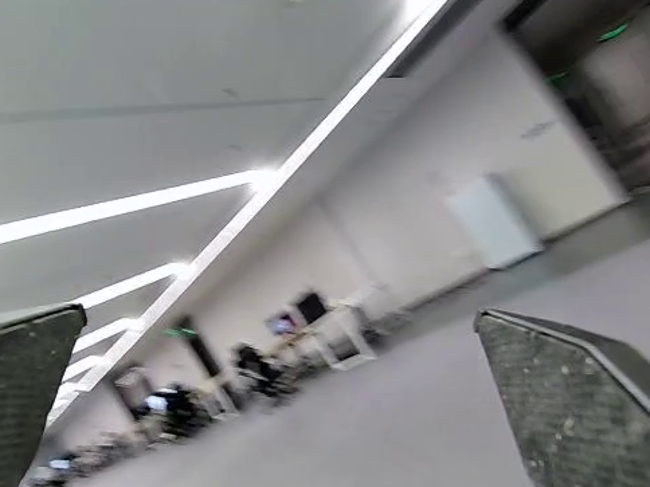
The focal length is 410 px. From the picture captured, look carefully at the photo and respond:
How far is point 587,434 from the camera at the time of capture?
0.211 feet

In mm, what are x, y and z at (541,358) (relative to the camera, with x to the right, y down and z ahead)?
(38, 21, 75)

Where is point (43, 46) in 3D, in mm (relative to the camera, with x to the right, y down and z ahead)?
(-1193, -836, 1714)

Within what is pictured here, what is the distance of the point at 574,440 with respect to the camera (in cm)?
6.7

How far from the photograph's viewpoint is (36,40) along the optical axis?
1.678 meters

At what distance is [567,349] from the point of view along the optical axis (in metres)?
0.069

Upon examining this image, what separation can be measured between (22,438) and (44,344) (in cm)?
1.7

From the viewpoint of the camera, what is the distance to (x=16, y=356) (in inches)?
2.52

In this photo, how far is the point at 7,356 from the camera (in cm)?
6.2

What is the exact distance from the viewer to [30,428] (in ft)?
0.217

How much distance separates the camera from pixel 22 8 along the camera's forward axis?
1.549 metres

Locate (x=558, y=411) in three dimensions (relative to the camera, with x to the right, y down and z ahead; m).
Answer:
(0.039, 0.029, 0.071)

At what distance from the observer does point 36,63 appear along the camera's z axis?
175.1 cm

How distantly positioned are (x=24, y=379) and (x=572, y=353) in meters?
0.093
